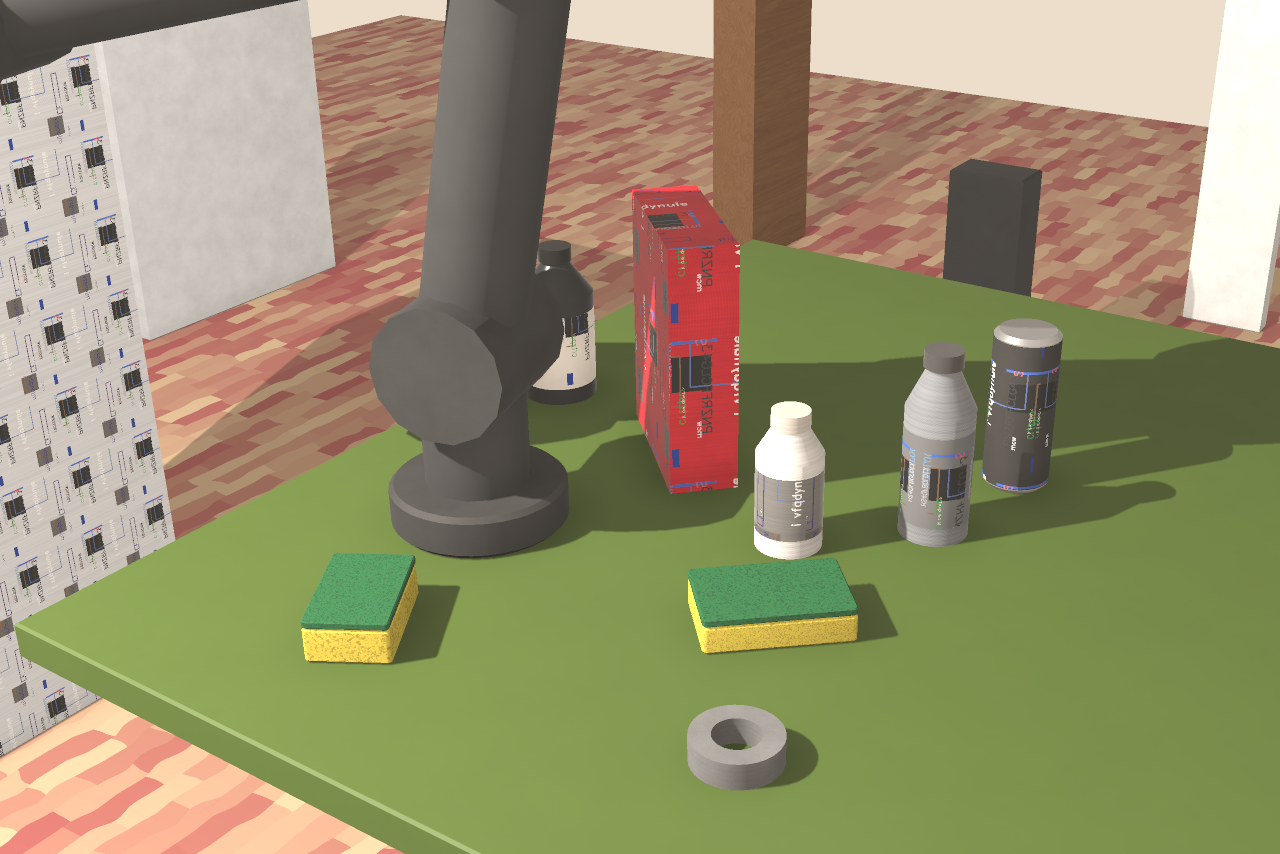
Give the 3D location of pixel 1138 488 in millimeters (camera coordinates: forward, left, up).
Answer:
(1300, -404, -50)

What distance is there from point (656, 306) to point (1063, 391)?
1.391 ft

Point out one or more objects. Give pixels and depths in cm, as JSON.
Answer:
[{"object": "can", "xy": [1021, 404], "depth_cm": 125.8}]

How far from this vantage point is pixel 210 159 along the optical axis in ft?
12.55

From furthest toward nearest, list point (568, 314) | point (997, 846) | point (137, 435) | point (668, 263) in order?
point (137, 435) → point (568, 314) → point (668, 263) → point (997, 846)

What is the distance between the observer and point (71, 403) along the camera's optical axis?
2.31 meters

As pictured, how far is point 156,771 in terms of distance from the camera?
7.635 feet

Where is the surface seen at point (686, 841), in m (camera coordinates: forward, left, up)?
(0.923, -0.027, -0.238)

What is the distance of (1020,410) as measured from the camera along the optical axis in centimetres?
126.0

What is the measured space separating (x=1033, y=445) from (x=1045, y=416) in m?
0.03

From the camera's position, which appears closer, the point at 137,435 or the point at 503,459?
the point at 503,459

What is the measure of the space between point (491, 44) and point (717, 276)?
26.9cm

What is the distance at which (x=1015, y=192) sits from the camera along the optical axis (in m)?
3.08

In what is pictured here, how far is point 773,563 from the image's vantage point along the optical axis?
3.769ft

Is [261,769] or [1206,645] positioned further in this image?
[1206,645]

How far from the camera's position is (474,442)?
1205 millimetres

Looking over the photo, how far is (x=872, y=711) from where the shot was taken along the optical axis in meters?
1.03

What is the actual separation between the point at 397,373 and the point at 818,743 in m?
0.41
